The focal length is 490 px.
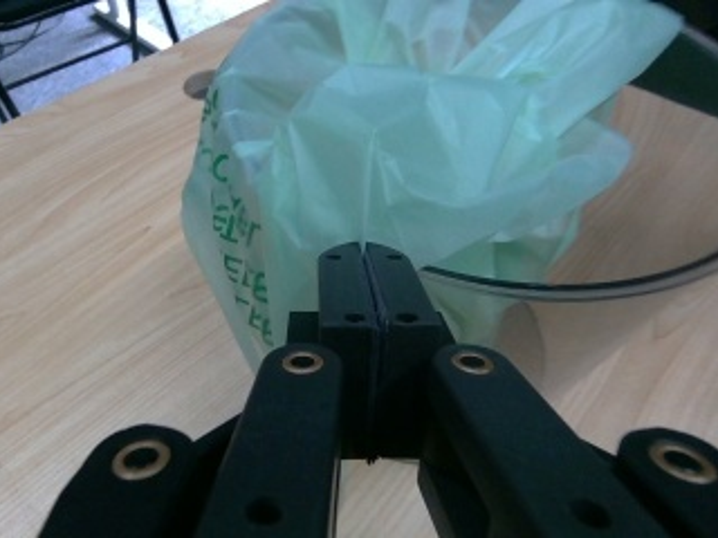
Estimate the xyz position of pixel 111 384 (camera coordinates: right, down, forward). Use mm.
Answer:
(-133, 62, 249)

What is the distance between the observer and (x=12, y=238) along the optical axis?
30.5 centimetres

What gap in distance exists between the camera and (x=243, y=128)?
14.8 centimetres

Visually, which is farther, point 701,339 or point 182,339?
point 701,339

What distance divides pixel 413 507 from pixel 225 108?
0.188 meters

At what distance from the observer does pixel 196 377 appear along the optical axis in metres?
0.255

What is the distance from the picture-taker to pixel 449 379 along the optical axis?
0.070 m

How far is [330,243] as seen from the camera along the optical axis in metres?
0.131

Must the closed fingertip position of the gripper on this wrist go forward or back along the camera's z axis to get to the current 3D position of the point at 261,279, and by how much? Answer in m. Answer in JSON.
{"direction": "forward", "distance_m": 0.031}

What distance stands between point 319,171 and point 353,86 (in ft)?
0.106

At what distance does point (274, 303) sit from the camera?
5.53 inches

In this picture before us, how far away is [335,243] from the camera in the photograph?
13.1cm

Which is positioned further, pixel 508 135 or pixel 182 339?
pixel 182 339

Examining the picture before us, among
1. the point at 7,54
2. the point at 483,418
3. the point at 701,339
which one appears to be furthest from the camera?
the point at 7,54

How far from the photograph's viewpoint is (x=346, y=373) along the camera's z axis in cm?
8.2

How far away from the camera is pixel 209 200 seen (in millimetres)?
162

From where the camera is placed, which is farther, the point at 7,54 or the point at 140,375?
the point at 7,54

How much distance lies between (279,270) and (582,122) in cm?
10.4

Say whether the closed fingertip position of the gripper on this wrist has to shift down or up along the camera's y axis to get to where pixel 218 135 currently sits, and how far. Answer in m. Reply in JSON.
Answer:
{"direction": "up", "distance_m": 0.050}

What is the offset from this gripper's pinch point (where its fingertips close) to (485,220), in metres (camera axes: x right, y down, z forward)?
(0.035, -0.021, 0.022)

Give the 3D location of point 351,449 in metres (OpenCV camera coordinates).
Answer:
(-0.002, 0.032, 0.086)

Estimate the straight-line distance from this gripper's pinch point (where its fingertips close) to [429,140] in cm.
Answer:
5.5

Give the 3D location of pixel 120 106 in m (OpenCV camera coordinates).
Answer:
(-0.206, -0.140, 0.401)

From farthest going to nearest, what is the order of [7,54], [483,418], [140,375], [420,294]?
[7,54], [140,375], [420,294], [483,418]

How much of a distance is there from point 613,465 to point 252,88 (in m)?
0.147

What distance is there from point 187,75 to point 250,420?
0.447 metres

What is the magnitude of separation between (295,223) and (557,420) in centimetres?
8.6
